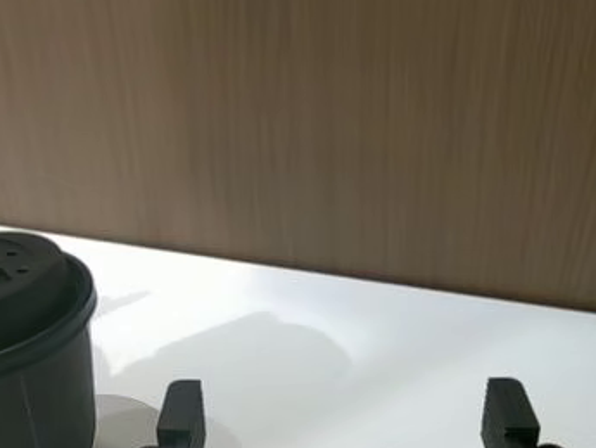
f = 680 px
1. I want to know how far the point at x=410, y=426 is from the camera. No need to be exact.
329 mm
2. The point at x=380, y=422 vs the point at x=277, y=71: is the first one farther from the camera?
no
3. What's the camera depth reading for the point at x=569, y=0? No need to be exact.
346 mm
4. Check if the point at x=360, y=49 is closer to camera than the point at x=80, y=47.
yes
5. Estimate depth: the point at x=320, y=263. No need to be exact.
464 mm
6. Estimate the true distance between the point at x=320, y=263 and the point at x=569, y=0. No need to be exact.
220 mm
